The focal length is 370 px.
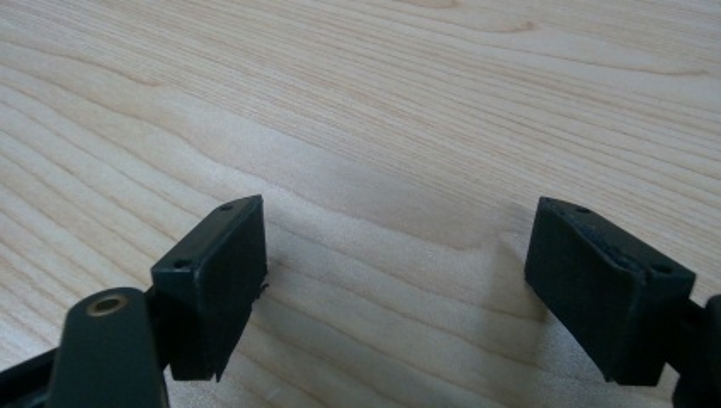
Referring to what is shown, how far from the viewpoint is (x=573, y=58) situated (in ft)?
0.47

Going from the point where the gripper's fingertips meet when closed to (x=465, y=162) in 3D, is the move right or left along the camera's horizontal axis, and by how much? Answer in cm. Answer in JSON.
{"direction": "right", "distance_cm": 2.6}

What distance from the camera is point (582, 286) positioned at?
0.07 metres

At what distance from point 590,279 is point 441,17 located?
129 millimetres

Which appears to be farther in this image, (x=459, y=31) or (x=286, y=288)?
(x=459, y=31)

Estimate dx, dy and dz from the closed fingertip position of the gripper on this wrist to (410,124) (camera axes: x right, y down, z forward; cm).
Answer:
(0.9, -3.4, 1.7)

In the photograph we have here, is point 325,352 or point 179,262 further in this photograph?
point 325,352

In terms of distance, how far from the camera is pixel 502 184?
0.12 metres

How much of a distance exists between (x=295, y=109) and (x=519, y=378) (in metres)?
0.11

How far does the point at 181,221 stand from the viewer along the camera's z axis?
0.11 metres

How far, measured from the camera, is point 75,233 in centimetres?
11.0

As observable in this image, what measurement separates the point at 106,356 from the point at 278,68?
4.66 inches

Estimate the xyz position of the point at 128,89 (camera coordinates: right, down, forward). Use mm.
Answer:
(-87, -43, 138)

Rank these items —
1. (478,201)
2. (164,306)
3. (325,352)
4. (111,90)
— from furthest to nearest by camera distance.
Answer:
(111,90)
(478,201)
(325,352)
(164,306)

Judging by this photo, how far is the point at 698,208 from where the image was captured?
0.11 m

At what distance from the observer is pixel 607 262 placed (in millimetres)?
64

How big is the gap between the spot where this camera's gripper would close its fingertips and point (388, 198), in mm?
9

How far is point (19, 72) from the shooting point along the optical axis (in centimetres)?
14.3

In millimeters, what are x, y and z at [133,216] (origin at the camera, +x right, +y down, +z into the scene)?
(-70, 4, 113)

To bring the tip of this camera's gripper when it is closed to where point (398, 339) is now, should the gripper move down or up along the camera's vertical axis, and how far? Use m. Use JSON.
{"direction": "down", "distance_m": 0.029}

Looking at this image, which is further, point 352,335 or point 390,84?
point 390,84

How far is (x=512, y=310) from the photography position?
0.10 metres

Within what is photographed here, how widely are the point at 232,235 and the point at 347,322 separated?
4.1 centimetres

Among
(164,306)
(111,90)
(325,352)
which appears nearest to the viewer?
(164,306)

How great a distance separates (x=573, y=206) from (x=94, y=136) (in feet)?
0.49

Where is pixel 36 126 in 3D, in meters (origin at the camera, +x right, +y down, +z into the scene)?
(-0.114, -0.027, 0.130)

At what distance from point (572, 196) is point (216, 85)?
0.425 feet
